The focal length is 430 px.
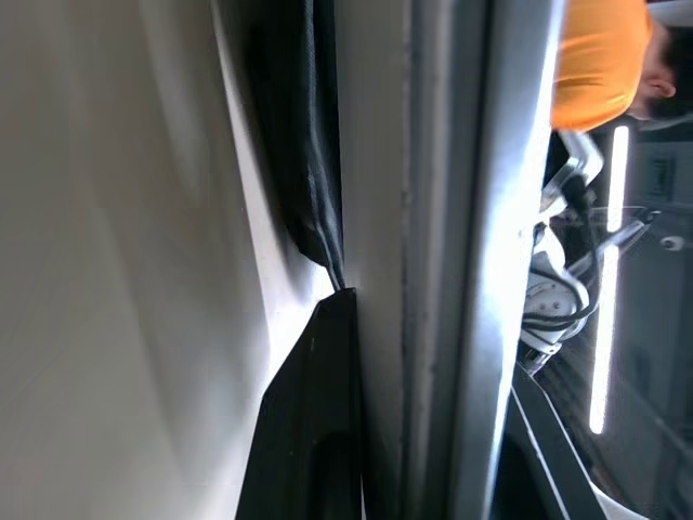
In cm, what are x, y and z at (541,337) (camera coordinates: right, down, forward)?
(17.6, 7.3, 37.8)

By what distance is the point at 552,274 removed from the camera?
1.133 ft

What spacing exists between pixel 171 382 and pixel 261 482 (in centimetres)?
5.5

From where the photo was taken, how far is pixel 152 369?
96 millimetres

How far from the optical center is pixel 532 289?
359mm

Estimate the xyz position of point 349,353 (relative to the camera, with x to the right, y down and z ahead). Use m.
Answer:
(0.001, 0.016, 0.068)

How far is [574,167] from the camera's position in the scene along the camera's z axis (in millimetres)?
290

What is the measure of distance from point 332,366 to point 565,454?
36mm

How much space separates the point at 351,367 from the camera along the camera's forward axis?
66 millimetres

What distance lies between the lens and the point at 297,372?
0.067 metres

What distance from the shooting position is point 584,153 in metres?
0.294

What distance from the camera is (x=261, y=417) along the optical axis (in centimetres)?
6.3

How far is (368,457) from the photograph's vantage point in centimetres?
6.5

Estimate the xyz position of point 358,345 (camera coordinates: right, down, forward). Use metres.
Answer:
(0.002, 0.015, 0.072)
